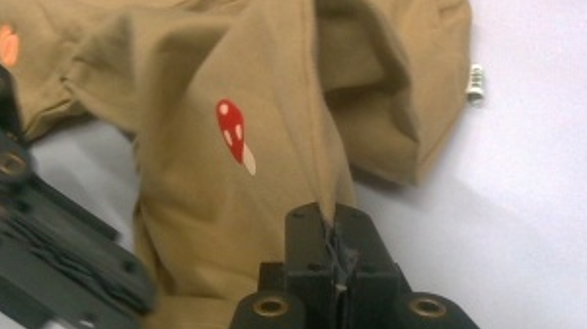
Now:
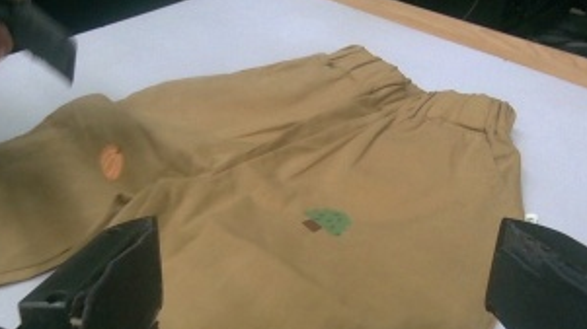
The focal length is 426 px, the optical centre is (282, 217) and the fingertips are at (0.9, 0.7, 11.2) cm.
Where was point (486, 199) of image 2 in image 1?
[429, 54]
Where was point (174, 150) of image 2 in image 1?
[66, 17]
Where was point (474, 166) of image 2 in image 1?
[418, 22]
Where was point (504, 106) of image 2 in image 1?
out of view
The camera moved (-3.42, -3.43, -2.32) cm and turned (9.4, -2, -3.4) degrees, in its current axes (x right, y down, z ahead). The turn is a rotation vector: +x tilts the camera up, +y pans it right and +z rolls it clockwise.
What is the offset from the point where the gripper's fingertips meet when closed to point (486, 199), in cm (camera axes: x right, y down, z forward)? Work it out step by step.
In image 1: (429, 54)
Lens distortion: small
Without the rotation = (429, 54) rotated by (-9.4, 2, 3.4) degrees = (446, 137)
Parallax in y = 137 - 199 = -62 px
Pixels from centre = 137 - 217 = -80 px
Depth = (focal length * move down - pixels from centre * move ahead) / parallax = (426 * (-3.43) - (-80) * (-2.32)) / (-62) = (-1461.18 - 185.6) / (-62) = -1646.78 / (-62) = 26.6 cm
Right of the camera: about 12.9 cm
Down from the camera: about -1.1 cm
Offset = (right, down, depth) - fingertips = (12.9, -1.1, 26.6) - (0.9, 0.7, 11.2) = (12.0, -1.8, 15.4) cm
Is that point where the fingertips would close? no
